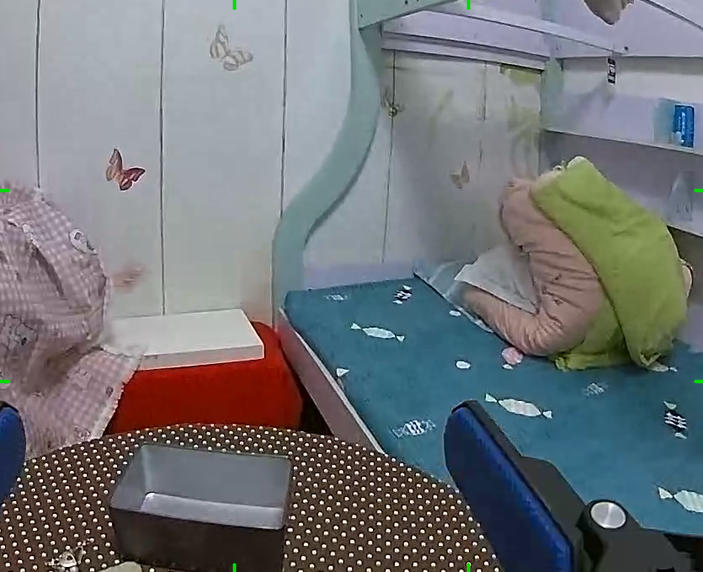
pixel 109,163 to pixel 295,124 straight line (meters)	0.62
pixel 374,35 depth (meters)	1.62
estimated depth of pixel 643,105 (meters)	1.57
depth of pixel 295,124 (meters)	1.65
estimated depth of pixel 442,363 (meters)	1.39
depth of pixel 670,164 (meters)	1.48
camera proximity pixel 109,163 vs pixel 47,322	pixel 47,322
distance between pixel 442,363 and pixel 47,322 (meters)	1.01
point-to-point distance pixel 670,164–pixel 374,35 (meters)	1.10
